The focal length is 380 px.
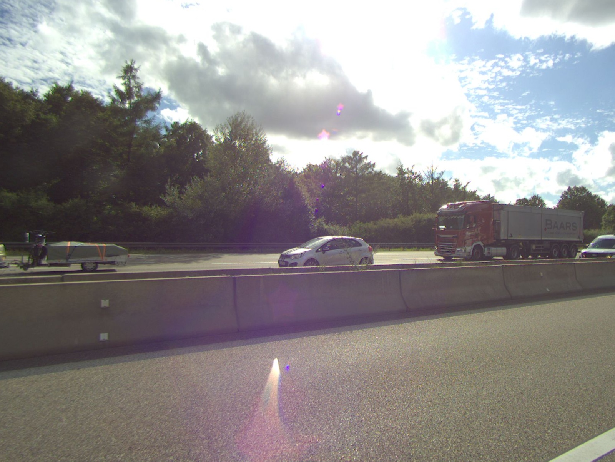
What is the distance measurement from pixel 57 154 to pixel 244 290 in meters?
39.8

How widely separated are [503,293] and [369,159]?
192ft

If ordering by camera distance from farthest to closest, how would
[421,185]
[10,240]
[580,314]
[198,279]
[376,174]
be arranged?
[421,185]
[376,174]
[10,240]
[580,314]
[198,279]

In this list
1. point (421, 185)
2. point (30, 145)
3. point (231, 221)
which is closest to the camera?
point (231, 221)

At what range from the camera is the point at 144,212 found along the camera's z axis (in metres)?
31.7

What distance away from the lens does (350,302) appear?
274 inches

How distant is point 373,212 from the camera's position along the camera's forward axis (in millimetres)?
73645

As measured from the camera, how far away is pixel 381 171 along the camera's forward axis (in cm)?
7607

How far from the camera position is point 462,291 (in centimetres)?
859

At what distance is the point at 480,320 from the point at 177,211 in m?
31.6

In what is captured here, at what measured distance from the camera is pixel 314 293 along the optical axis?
6.73 meters

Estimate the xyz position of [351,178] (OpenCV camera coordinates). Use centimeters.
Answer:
(730, -822, 6213)

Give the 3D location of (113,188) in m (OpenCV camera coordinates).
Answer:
(-19.72, -4.19, 38.75)

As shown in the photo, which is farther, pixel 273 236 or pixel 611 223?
pixel 611 223

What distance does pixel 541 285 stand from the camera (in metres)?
10.1

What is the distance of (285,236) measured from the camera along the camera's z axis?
123 ft

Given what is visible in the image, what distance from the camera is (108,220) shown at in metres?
30.4

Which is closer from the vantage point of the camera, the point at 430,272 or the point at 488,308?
the point at 488,308

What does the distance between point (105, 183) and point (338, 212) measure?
1378 inches

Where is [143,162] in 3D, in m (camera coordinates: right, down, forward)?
(-17.39, -7.00, 40.40)

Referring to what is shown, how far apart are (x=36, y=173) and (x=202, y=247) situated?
19.8 meters

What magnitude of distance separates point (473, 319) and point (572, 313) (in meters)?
2.42

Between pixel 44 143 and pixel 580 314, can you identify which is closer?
pixel 580 314
